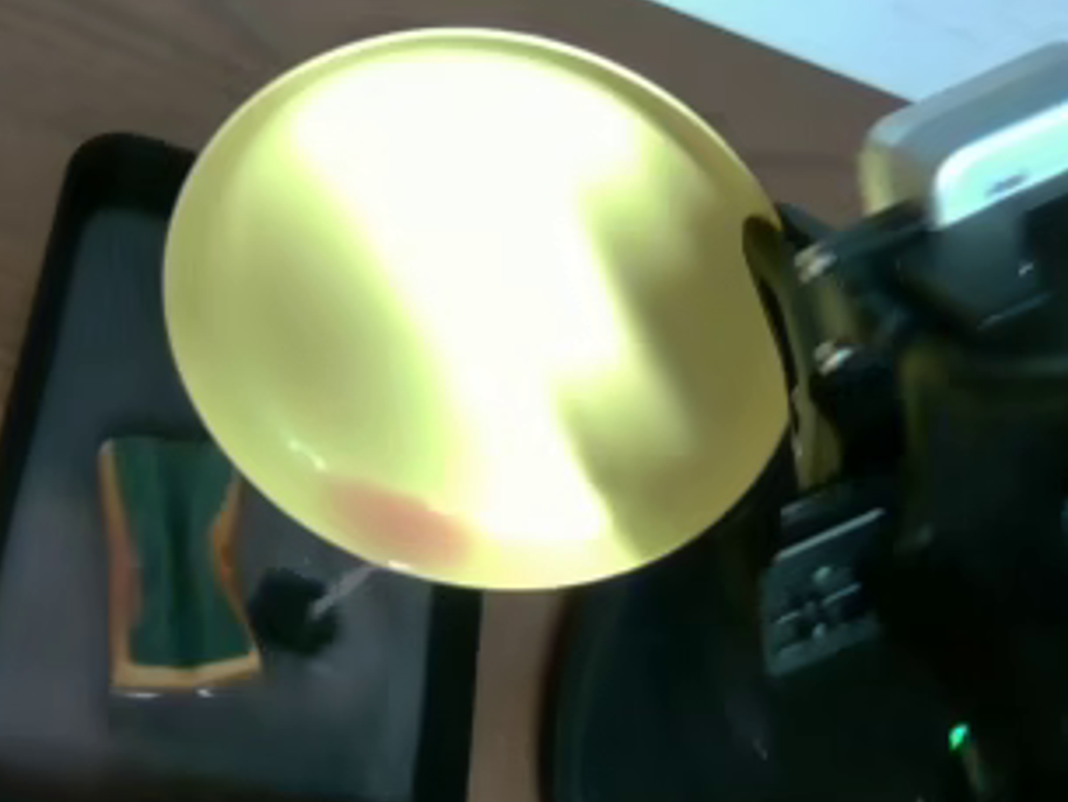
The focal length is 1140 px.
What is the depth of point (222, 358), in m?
0.328
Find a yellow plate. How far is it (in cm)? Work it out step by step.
Location: (477, 355)
Edges: (457, 29), (489, 585)
Apparent size = √((489 - 457)² + (585 - 29)²) = 557 px
Physical size ≈ 15.2 cm
Distance from the camera = focal length × physical size / apparent size = 1140 × 15.2 / 557 = 31.1 cm
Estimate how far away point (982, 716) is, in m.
0.221
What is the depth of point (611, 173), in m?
0.296
